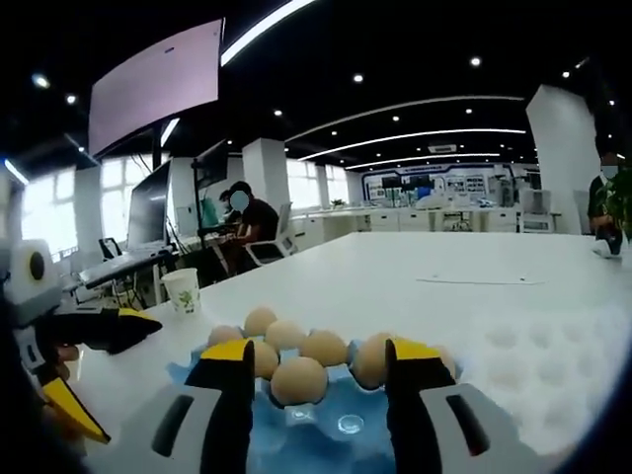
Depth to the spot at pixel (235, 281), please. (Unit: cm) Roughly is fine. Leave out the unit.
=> 51
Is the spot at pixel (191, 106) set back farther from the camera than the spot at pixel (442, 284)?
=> Yes
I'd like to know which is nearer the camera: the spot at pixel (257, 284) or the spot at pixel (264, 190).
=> spot at pixel (257, 284)
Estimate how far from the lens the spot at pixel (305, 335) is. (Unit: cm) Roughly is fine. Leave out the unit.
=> 19
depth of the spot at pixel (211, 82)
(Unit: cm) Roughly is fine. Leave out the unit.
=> 40
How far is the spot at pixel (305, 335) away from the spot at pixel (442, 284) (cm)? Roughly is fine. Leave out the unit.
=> 29
